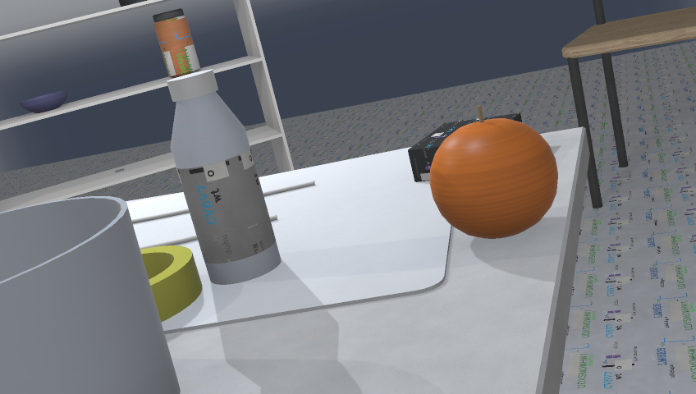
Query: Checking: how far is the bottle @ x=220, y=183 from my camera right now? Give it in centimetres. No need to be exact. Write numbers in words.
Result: fifty-two centimetres
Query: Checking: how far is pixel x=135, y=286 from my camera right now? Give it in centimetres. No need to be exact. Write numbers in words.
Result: thirty-seven centimetres
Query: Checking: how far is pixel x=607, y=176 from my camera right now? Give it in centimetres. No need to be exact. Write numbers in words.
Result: two hundred fifty-nine centimetres
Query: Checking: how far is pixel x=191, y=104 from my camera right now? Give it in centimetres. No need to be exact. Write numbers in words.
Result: fifty-two centimetres
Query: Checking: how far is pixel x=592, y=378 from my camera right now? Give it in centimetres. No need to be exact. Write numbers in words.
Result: one hundred forty-eight centimetres
